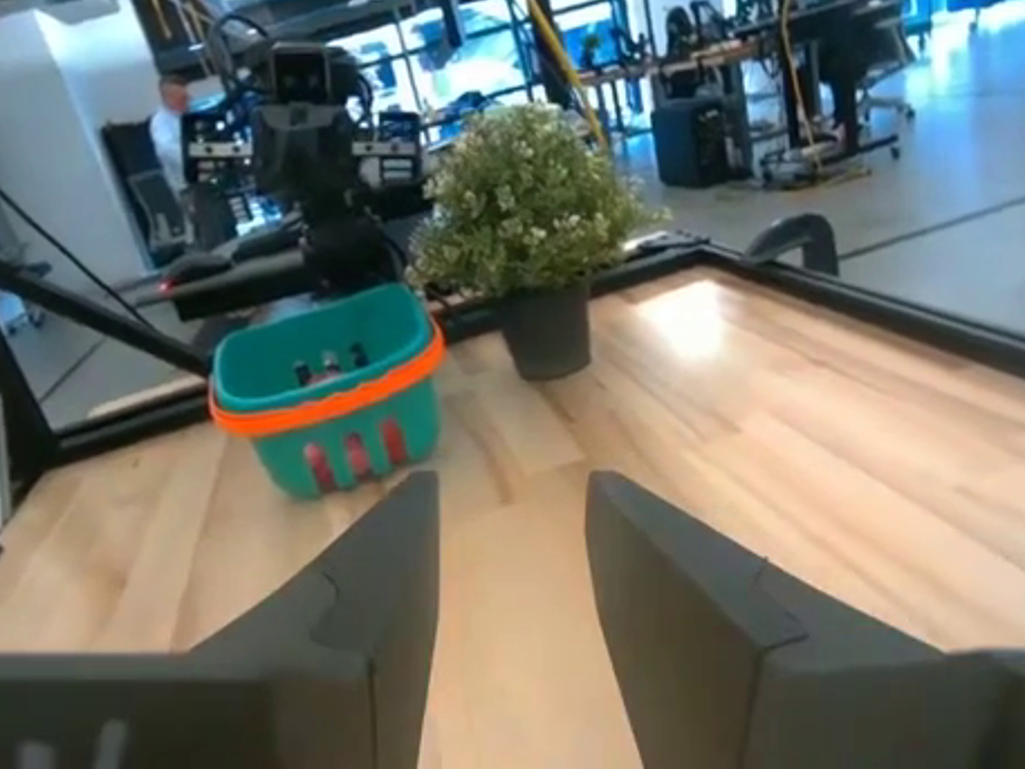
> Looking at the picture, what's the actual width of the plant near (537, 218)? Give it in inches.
Close to 5.7 inches.
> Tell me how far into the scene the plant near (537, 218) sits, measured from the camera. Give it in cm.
Around 52.6 centimetres.
